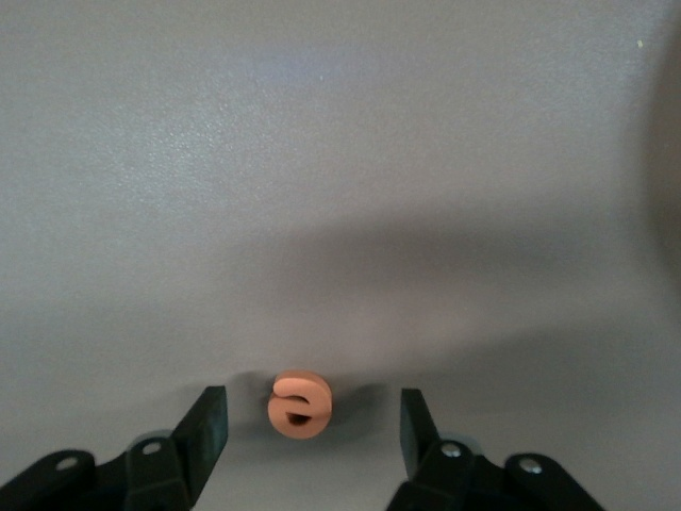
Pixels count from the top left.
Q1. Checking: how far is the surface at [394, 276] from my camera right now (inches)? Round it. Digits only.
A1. 6

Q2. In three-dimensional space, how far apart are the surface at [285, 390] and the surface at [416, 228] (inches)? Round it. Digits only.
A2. 3

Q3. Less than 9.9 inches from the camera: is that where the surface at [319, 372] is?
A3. Yes

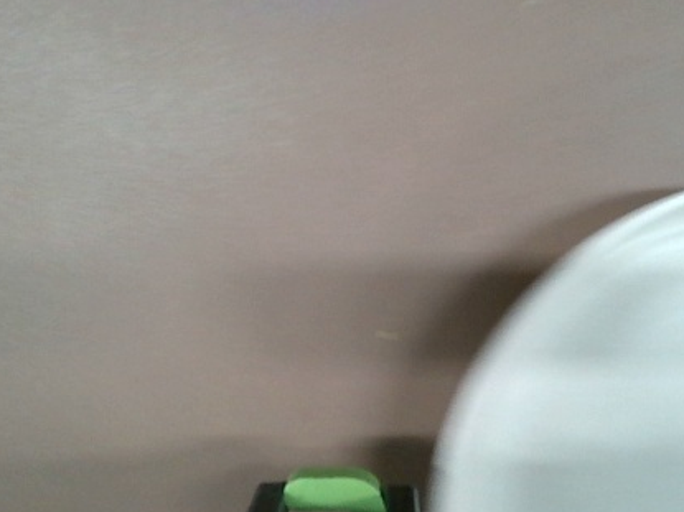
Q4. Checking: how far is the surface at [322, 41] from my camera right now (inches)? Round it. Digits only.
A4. 8

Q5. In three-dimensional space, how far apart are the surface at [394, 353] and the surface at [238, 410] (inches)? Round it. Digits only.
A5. 2

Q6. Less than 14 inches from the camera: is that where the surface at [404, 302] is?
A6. Yes

